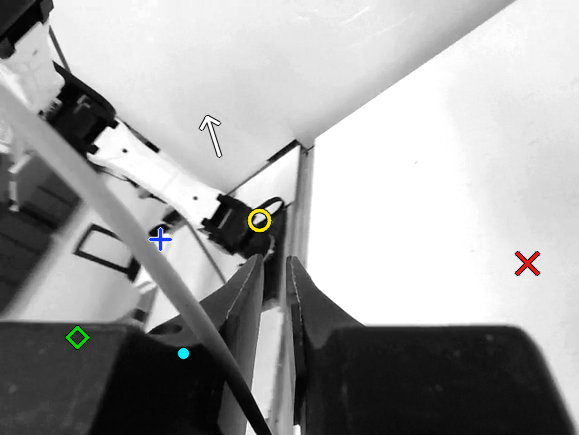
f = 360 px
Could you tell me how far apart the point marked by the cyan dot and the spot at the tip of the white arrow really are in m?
around 0.840 metres
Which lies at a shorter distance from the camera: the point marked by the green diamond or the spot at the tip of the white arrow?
the point marked by the green diamond
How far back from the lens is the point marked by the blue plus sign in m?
around 1.058 metres
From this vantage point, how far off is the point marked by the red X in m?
around 0.336 metres
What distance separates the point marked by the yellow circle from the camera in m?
around 0.761 metres
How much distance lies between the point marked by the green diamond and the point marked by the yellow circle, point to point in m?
around 0.729 metres
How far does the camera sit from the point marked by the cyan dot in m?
around 0.043 metres
